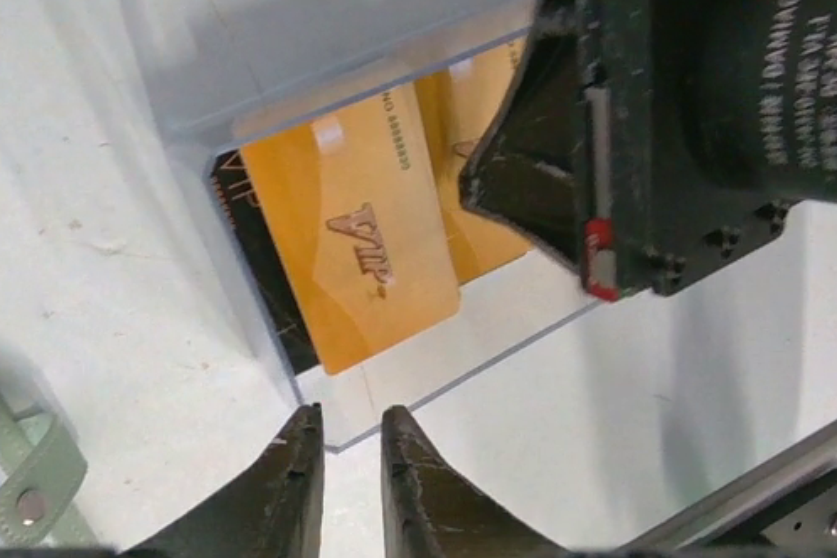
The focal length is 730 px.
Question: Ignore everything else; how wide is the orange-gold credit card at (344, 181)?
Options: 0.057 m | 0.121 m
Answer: 0.057 m

